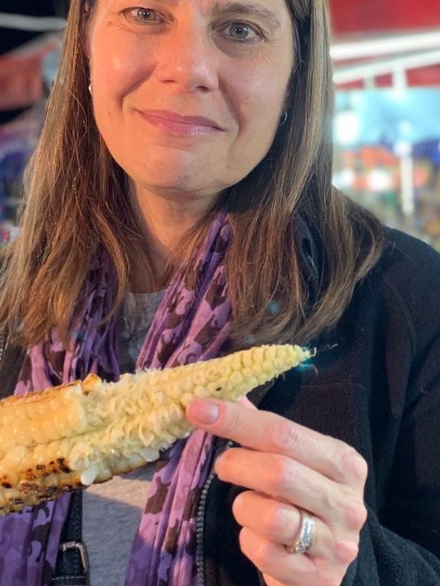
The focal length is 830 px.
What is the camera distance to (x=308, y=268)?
136 cm

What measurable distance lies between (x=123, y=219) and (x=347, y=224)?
438mm

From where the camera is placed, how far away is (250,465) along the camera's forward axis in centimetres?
87

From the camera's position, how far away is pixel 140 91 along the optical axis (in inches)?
51.3

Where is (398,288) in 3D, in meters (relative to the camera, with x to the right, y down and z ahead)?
(0.29, -0.01, 1.31)

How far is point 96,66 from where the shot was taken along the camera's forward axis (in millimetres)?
1374

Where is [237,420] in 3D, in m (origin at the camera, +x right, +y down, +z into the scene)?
(0.02, 0.13, 0.88)

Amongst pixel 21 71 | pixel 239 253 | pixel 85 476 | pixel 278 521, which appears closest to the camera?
pixel 278 521

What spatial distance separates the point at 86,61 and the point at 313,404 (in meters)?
0.78

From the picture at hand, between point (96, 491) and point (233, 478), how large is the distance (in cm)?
58

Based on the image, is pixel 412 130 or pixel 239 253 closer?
pixel 239 253

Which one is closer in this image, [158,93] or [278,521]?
[278,521]

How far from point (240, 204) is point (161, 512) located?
52cm

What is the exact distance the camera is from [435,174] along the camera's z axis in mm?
13555

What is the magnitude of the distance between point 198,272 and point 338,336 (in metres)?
0.27

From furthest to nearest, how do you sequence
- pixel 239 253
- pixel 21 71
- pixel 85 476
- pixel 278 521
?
1. pixel 21 71
2. pixel 239 253
3. pixel 85 476
4. pixel 278 521

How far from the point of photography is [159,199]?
1.49 meters

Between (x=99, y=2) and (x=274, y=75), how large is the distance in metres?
0.34

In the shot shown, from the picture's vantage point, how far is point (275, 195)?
4.64 feet

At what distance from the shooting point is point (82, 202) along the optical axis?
1.61 metres

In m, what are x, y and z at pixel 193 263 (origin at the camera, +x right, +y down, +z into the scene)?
(-0.04, -0.05, 1.40)

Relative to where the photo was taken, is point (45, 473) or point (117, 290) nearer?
point (45, 473)

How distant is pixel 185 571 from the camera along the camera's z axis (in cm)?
123
